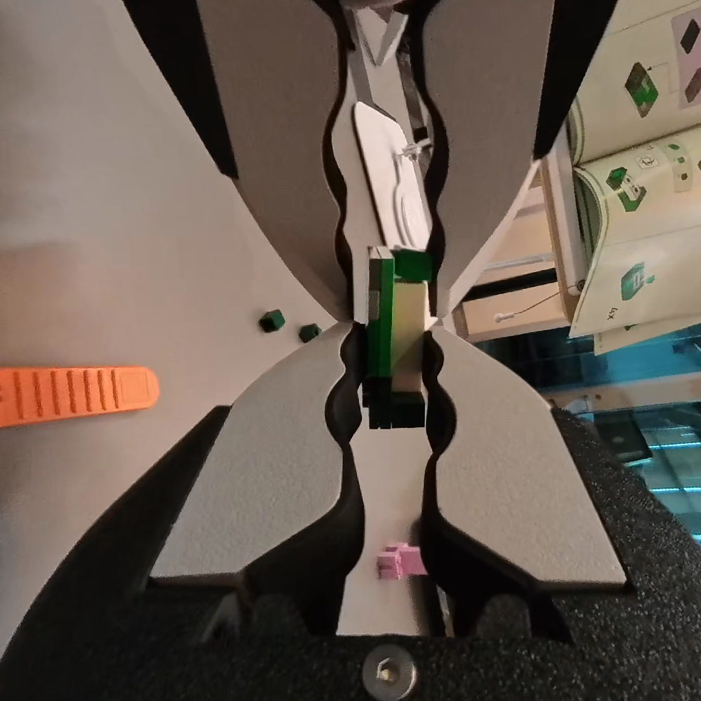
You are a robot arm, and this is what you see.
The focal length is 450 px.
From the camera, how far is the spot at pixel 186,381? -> 7.4 inches or so.
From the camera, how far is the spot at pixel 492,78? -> 3.7 inches or so.
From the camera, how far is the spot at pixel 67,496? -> 5.5 inches or so.
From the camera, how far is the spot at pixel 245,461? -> 3.2 inches or so.
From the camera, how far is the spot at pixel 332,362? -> 4.2 inches or so.
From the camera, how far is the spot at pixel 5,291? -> 5.4 inches or so.
